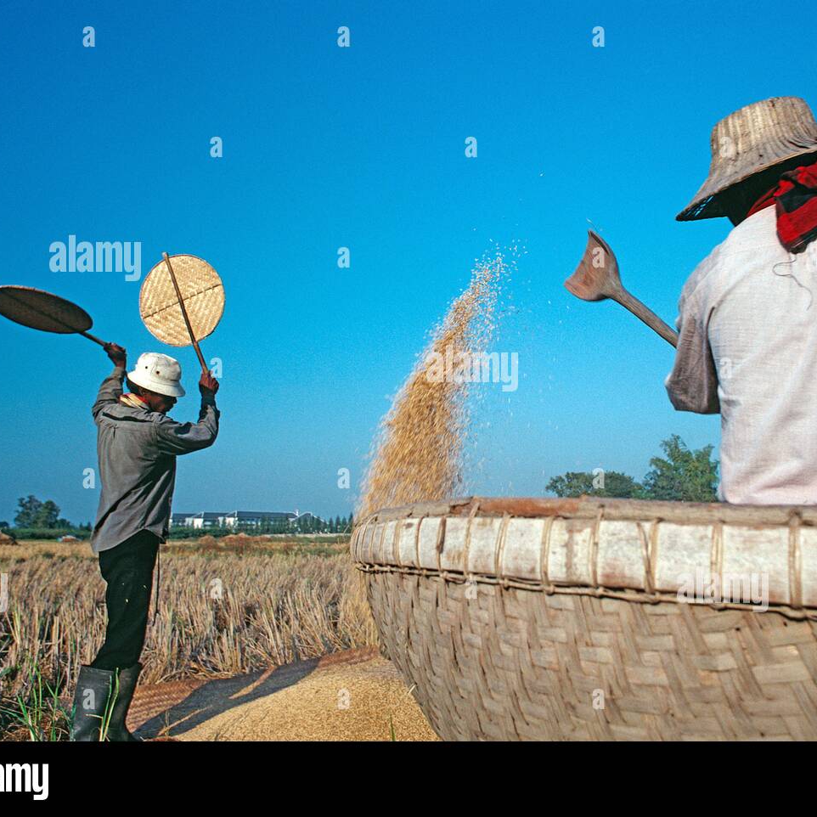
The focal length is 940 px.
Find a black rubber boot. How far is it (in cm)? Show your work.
Pixel: (123, 705)
Edge pixels: (117, 740), (132, 665)
Span in the image = sqrt((132 - 117)^2 + (740 - 665)^2) = 76 px
Physical span ≈ 28.3 cm
Depth = focal length * physical span / span in the image = 940 * 28.3 / 76 = 350.0 cm
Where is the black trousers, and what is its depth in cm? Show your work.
Pixel: (126, 599)
Edge pixels: (115, 669), (139, 531)
Span in the image = sqrt((139 - 115)^2 + (669 - 531)^2) = 140 px
Physical span ≈ 53.5 cm
Depth = focal length * physical span / span in the image = 940 * 53.5 / 140 = 359.2 cm
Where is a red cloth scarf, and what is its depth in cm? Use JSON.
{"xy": [808, 199], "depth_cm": 214.0}
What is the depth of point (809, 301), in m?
2.05
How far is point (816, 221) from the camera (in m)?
2.09
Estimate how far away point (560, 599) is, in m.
1.70
